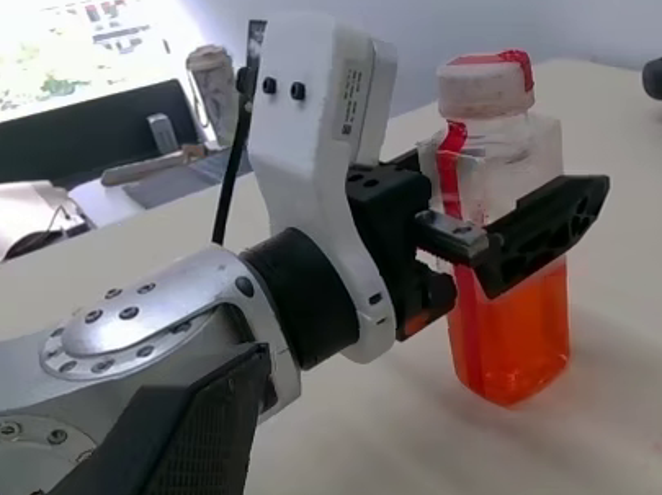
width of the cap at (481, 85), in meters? 0.027 m
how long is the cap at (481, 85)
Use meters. 0.039 m
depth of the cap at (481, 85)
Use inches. 10.2 in
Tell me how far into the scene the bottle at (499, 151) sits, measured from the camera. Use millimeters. 266 mm
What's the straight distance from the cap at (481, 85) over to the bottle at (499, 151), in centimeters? 2.7 cm
